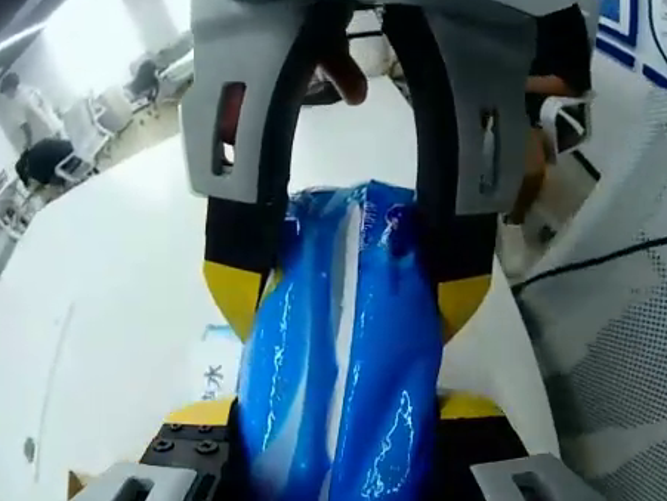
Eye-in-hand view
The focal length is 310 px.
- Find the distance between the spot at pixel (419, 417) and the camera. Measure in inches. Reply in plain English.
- Somewhere near 3.0 in.
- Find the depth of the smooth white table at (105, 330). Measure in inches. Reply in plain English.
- Close to 12.0 in.
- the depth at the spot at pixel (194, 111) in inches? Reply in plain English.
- I'd estimate 2.9 in.
